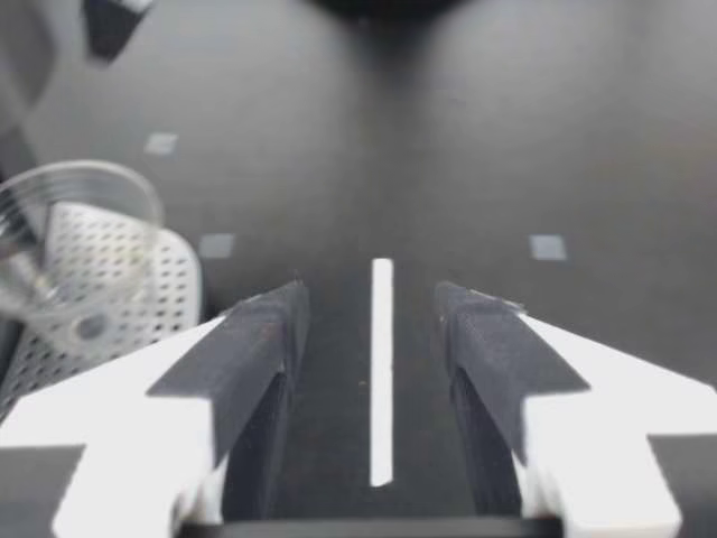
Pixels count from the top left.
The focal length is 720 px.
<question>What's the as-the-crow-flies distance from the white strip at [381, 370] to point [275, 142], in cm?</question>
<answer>18.9 centimetres</answer>
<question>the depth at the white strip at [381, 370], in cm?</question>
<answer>38.9 centimetres</answer>
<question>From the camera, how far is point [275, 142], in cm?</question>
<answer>49.1 centimetres</answer>
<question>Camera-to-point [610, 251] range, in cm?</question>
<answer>43.6 centimetres</answer>
